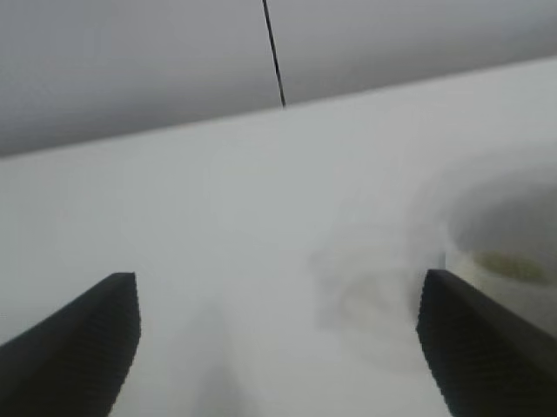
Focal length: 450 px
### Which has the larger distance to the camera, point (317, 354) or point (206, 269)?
point (206, 269)

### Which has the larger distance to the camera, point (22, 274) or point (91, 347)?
point (22, 274)

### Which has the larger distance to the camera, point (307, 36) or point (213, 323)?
point (307, 36)

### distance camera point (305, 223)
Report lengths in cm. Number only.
33.8

